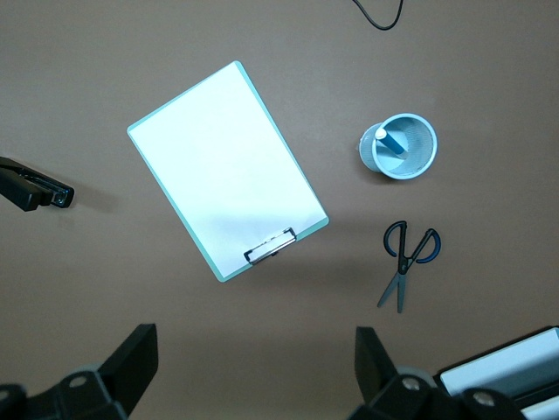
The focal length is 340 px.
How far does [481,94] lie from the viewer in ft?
1.782

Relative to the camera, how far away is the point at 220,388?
0.627m

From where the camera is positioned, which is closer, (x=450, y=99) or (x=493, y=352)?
(x=450, y=99)

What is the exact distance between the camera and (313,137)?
0.561m

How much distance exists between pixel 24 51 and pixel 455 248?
795 mm

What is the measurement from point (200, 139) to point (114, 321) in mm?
367

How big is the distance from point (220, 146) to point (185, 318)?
1.032 feet

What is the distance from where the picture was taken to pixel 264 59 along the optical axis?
54.7 cm

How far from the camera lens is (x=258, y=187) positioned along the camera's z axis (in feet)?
1.878

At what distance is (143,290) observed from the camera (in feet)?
1.986

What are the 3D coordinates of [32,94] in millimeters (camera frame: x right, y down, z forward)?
(-419, -196, 563)

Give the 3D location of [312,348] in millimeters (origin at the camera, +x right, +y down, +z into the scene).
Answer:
(55, 248, 611)

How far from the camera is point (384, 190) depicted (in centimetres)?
56.9

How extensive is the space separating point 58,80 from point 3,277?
36.9 centimetres

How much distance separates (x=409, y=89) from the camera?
0.546 metres

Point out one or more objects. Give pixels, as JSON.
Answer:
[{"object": "light-blue mesh cup", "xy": [431, 139]}, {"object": "blue marker", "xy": [390, 141]}]

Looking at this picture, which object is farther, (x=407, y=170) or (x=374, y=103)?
(x=374, y=103)

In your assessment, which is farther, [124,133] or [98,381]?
[124,133]
